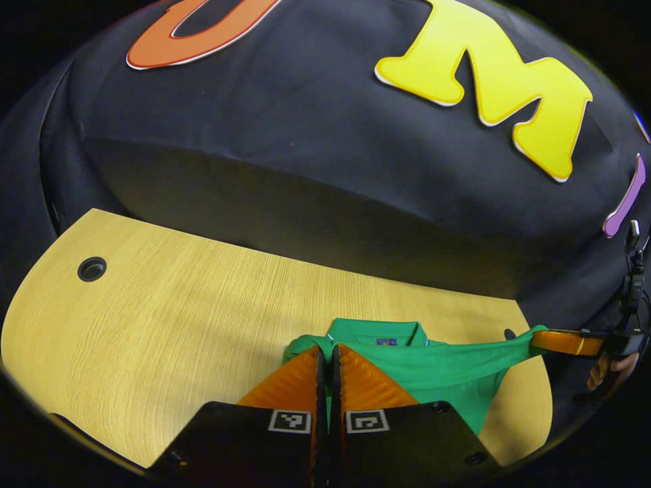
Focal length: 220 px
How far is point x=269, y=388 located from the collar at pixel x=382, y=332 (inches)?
approx. 10.1 in
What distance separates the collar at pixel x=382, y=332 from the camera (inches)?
approx. 11.7 in
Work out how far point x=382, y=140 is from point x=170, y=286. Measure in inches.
approx. 15.2 in
